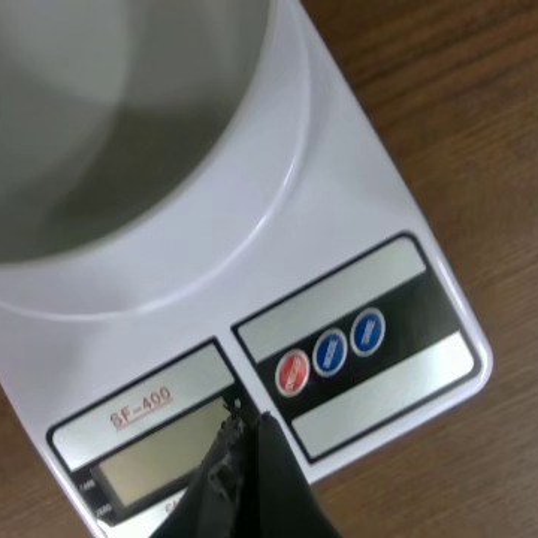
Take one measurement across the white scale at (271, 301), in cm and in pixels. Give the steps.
Physical size ~ 15.0 cm
Edges: (12, 404), (400, 182)
Size in pixels = sqrt((400 - 12)**2 + (404 - 182)**2) = 447 px
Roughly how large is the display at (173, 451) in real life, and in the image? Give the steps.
Physical size ~ 4.3 cm
Edges: (111, 485), (220, 426)
Size in pixels = sqrt((220 - 111)**2 + (485 - 426)**2) = 124 px
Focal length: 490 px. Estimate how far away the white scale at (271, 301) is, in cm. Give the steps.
Depth = focal length * physical size / size in pixels = 490 * 15.0 / 447 = 16.4 cm
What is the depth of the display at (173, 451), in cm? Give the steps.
Depth = focal length * physical size / size in pixels = 490 * 4.3 / 124 = 17.0 cm
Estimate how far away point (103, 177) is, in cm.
14.5
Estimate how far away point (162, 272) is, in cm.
14.8
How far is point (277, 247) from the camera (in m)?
0.160
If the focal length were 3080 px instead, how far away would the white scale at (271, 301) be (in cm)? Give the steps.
Depth = focal length * physical size / size in pixels = 3080 * 15.0 / 447 = 103.4 cm
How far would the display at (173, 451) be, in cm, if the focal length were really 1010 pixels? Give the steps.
Depth = focal length * physical size / size in pixels = 1010 * 4.3 / 124 = 35.0 cm
